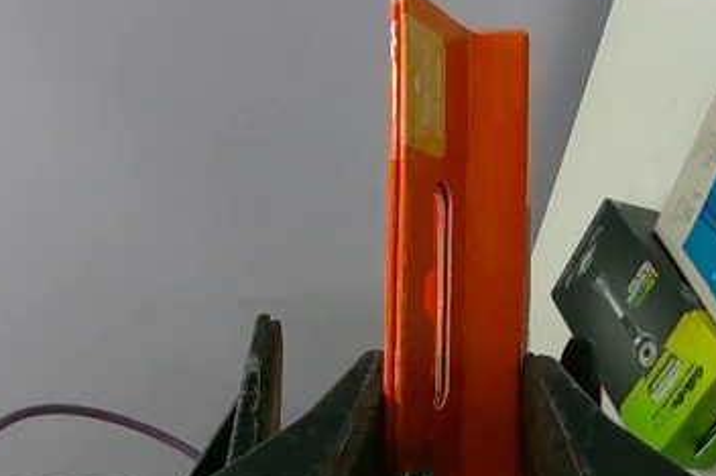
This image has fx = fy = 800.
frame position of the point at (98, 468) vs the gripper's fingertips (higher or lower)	lower
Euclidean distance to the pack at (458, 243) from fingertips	1 in
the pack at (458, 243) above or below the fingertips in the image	above
